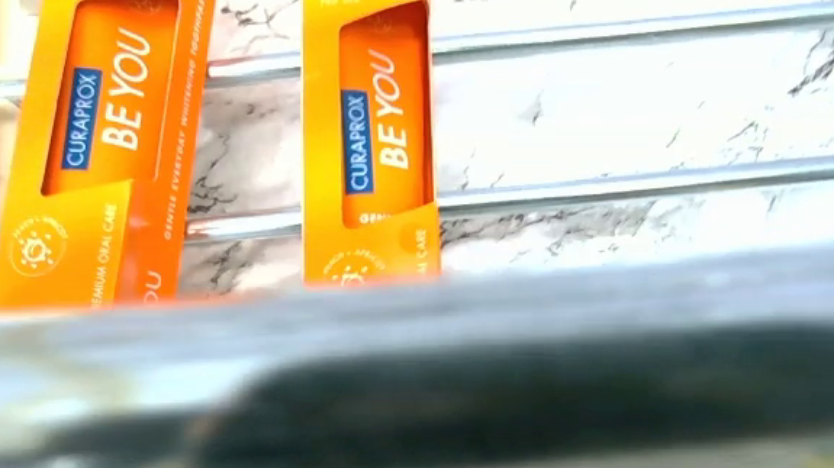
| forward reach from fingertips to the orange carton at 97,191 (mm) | 36 |
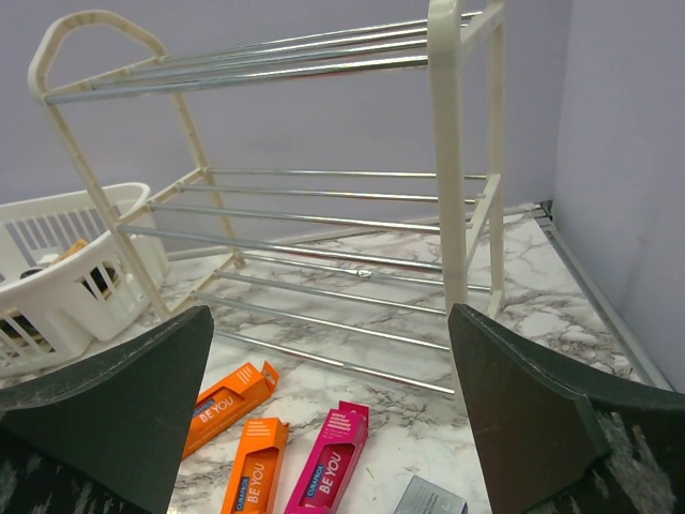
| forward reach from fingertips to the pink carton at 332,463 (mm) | 28 |
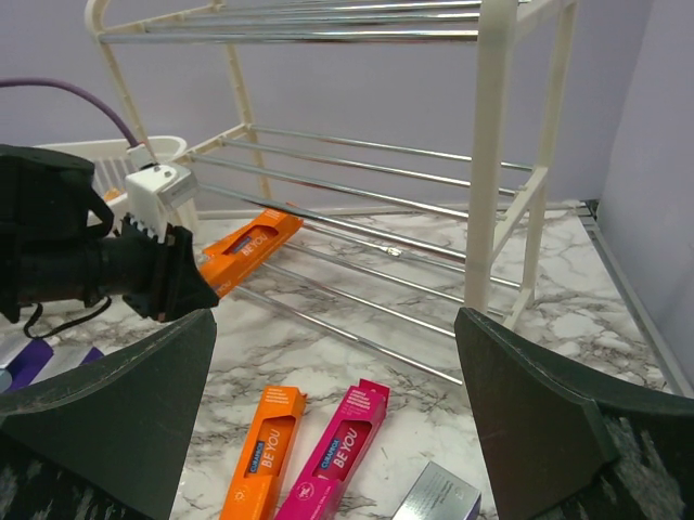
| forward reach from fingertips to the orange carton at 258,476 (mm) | 18 |
